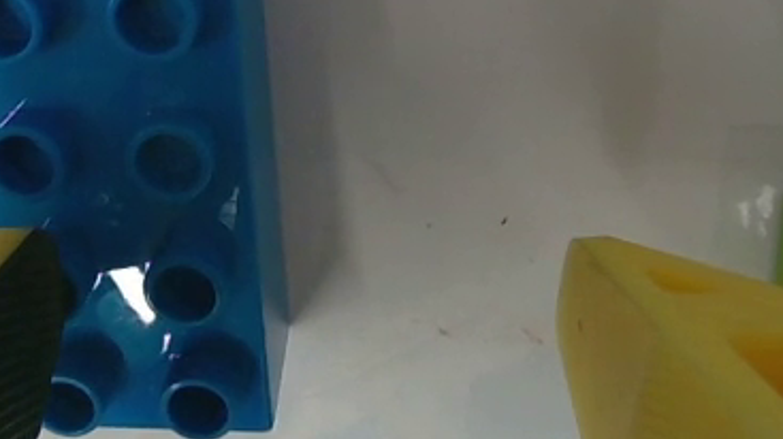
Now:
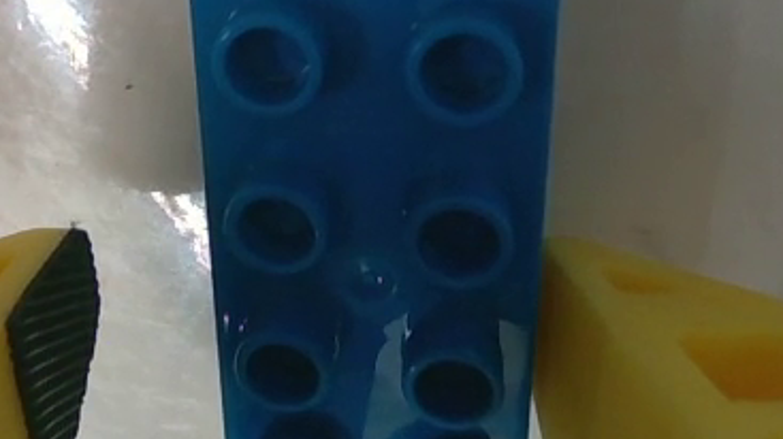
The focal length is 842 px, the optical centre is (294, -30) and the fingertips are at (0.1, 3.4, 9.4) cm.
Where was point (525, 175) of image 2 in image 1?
[220, 103]
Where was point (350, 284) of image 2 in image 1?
[90, 207]
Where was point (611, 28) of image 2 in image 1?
out of view
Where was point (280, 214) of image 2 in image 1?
[25, 150]
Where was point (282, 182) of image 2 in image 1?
[23, 122]
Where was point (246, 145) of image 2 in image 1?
out of view
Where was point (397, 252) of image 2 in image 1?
[123, 175]
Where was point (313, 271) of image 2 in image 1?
[57, 198]
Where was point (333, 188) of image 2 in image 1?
[69, 126]
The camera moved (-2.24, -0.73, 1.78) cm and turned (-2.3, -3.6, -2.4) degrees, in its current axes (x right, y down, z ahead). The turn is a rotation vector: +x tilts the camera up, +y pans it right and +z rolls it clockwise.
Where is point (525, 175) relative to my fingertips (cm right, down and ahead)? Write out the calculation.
In image 1: (220, 103)
Lens distortion: small
Without the rotation = (220, 103) rotated by (2.3, 3.6, 2.4) degrees = (269, 66)
Disparity in x = 269 - 525 = -256 px
Pixels from centre = 269 - 294 = -25 px
Depth = (focal length * move right - pixels from centre * move ahead) / disparity = (842 * (-2.24) - (-25) * 1.78) / (-256) = (-1886.08 - (-44.5)) / (-256) = -1841.58 / (-256) = 7.2 cm
Right of the camera = (x - centre x) * depth / focal length = (525 - 294) * 7.2 / 842 = 2.0 cm
Down from the camera = (y - centre y) * depth / focal length = (175 - (-30)) * 7.2 / 842 = 1.8 cm
Offset = (right, down, depth) - fingertips = (2.0, 1.8, 7.2) - (0.1, 3.4, 9.4) = (1.9, -1.6, -2.2) cm
Between the fingers? no
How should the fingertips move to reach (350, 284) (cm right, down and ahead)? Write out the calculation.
In image 1: (90, 207)
Lens distortion: small
Without the rotation = (90, 207) rotated by (2.3, 3.6, 2.4) degrees = (138, 161)
Disparity in x = 138 - 350 = -212 px
Pixels from centre = 138 - 294 = -156 px
Depth = (focal length * move right - pixels from centre * move ahead) / disparity = (842 * (-2.24) - (-156) * 1.78) / (-212) = (-1886.08 - (-277.68)) / (-212) = -1608.4 / (-212) = 7.6 cm
Right of the camera = (x - centre x) * depth / focal length = (350 - 294) * 7.6 / 842 = 0.5 cm
Down from the camera = (y - centre y) * depth / focal length = (284 - (-30)) * 7.6 / 842 = 2.8 cm
Offset = (right, down, depth) - fingertips = (0.5, 2.8, 7.6) - (0.1, 3.4, 9.4) = (0.4, -0.6, -1.8) cm
Between the fingers? maybe
